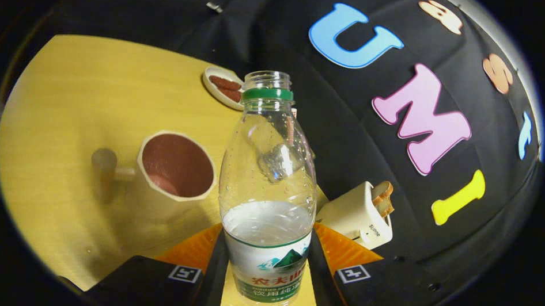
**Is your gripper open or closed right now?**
My gripper is open, with its two fingers apart on either side of the bottle.

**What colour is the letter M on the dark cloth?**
The letter M is pink.

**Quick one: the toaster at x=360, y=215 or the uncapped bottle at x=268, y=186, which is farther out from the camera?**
The toaster.

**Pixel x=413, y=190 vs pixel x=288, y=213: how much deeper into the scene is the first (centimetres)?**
40.8 centimetres.

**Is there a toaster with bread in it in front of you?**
Yes, a small white toaster with bread sticking out of it is in view.

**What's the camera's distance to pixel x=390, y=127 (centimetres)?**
51.8 centimetres.

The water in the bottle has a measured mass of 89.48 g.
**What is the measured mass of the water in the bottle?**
The water in the bottle has a measured mass of 89.48 g.

